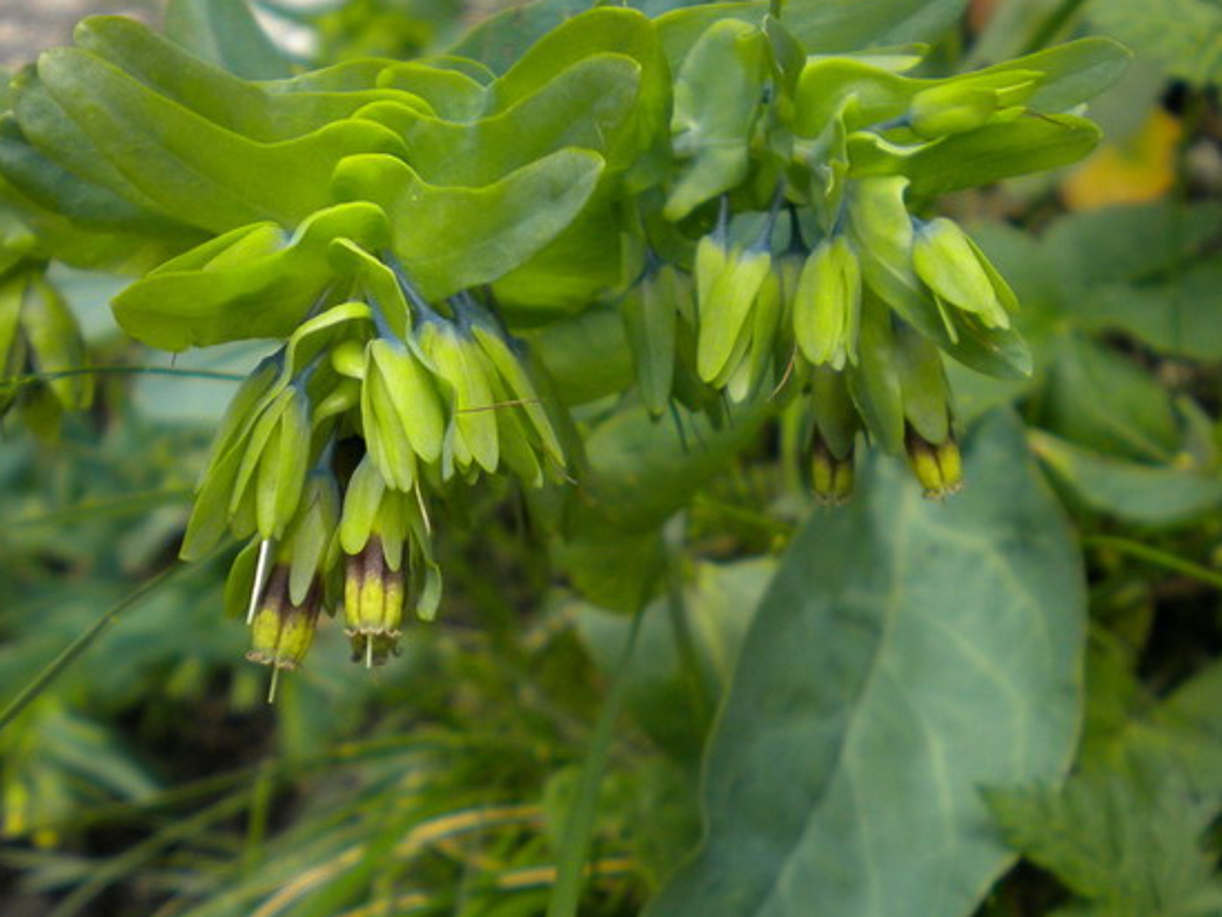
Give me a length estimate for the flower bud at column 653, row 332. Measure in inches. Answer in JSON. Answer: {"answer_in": 0.5}
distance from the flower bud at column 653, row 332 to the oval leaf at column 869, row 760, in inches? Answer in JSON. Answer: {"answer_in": 2.5}
